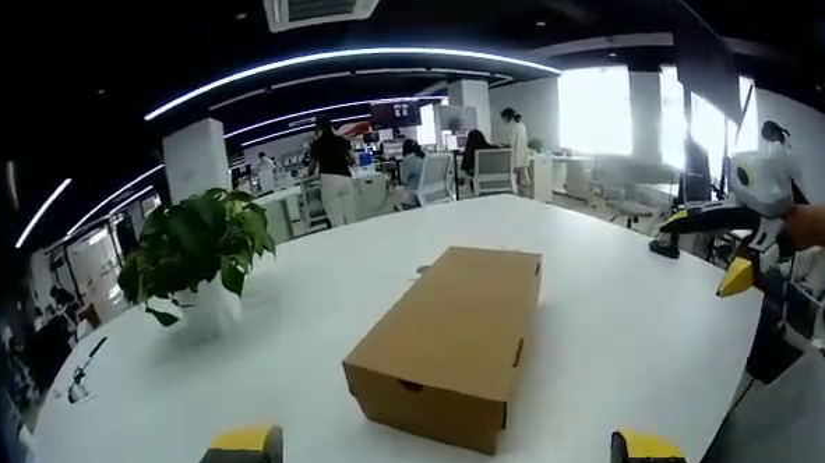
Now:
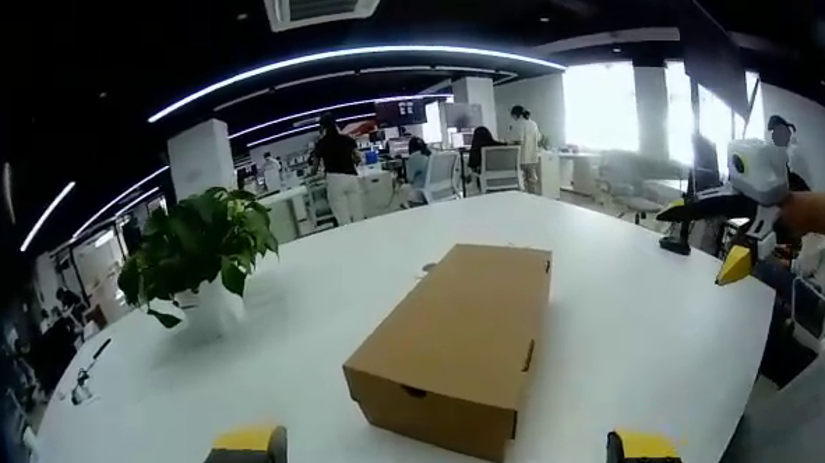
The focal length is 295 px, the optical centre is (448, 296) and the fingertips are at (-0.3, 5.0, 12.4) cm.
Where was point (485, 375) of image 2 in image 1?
[477, 370]
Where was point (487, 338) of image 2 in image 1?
[479, 336]
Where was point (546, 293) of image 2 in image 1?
[536, 295]
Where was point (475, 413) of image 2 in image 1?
[467, 406]
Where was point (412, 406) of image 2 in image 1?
[408, 401]
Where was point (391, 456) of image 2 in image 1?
[388, 450]
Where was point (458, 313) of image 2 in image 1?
[452, 313]
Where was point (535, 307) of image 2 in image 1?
[524, 308]
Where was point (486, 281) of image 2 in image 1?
[478, 282]
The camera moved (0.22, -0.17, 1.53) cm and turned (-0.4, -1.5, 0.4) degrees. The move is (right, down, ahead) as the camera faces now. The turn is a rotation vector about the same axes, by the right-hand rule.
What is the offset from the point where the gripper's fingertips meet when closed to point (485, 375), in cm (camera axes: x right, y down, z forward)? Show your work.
In image 1: (477, 370)
Lens distortion: small
With the camera's turn undone = (477, 370) rotated by (0.4, 1.5, -0.4) degrees = (485, 368)
Shift in y = 368 − 375 = -7 px, too small to triangulate
Depth by eye ≈ 22.5 cm
Right of the camera ≈ 2.9 cm
Down from the camera ≈ 6.2 cm
From the fingertips = (right, down, depth) − fingertips = (2.9, 6.2, 22.5) − (-0.3, 5.0, 12.4) = (3.2, 1.2, 10.1) cm
Would closing now pinch that exact spot? no
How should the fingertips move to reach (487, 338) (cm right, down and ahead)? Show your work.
In image 1: (479, 336)
Lens distortion: small
With the camera's turn undone = (479, 336) rotated by (0.4, 1.5, -0.4) degrees = (487, 334)
Shift in y = 334 − 338 = -4 px, too small to triangulate
Depth by eye ≈ 26.5 cm
Right of the camera = (x − centre x) × depth ÷ focal length = (487 − 448) × 26.5 ÷ 295 = 3.5 cm
Down from the camera = (y − centre y) × depth ÷ focal length = (338 − 296) × 26.5 ÷ 295 = 3.8 cm
From the fingertips = (right, down, depth) − fingertips = (3.5, 3.8, 26.5) − (-0.3, 5.0, 12.4) = (3.8, -1.2, 14.1) cm
Would closing now pinch that exact spot? no
